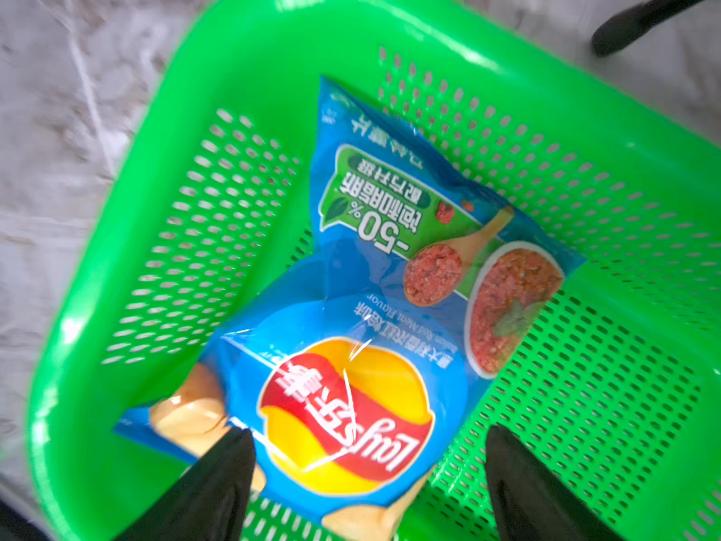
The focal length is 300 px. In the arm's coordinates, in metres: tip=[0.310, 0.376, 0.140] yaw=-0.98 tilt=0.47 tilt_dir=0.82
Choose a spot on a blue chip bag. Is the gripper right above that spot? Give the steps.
Blue chip bag: at (356, 365)
Going straight down, the gripper lands at: (380, 394)
Error right in the image: about -0.011 m
Error up in the image: about 0.012 m
Image right, in the arm's axes = (cos(yaw), sin(yaw)) = (cos(-0.98), sin(-0.98)) = (0.557, -0.830)
Image up, in the arm's axes = (-sin(yaw), cos(yaw)) = (0.830, 0.557)
Move = error right * image right + error up * image up = -0.011 * (0.557, -0.830) + 0.012 * (0.830, 0.557) = (0.004, 0.016) m
New position = tip + move = (0.310, 0.376) + (0.004, 0.016) = (0.314, 0.392) m
Length of the move = sqrt(0.004^2 + 0.016^2) = 0.016 m
Lined up (within 0.02 m)? 0.016 < 0.02, so yes
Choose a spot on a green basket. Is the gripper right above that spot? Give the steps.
Green basket: at (650, 387)
Going straight down, the gripper lands at: (380, 394)
Error right in the image: about 0.167 m
Error up in the image: about -0.020 m (as if seen from straight overhead; perspective puts the point's pixel above the landing spot)
Image right, in the arm's axes = (cos(yaw), sin(yaw)) = (cos(-0.98), sin(-0.98)) = (0.557, -0.830)
Image up, in the arm's axes = (-sin(yaw), cos(yaw)) = (0.830, 0.557)
Move = error right * image right + error up * image up = 0.167 * (0.557, -0.830) + (-0.020) * (0.830, 0.557) = (0.076, -0.150) m
New position = tip + move = (0.310, 0.376) + (0.076, -0.150) = (0.386, 0.226) m
Length of the move = sqrt(0.076^2 + (-0.150)^2) = 0.168 m
Lined up (within 0.02 m)? 0.168 >= 0.02, so no
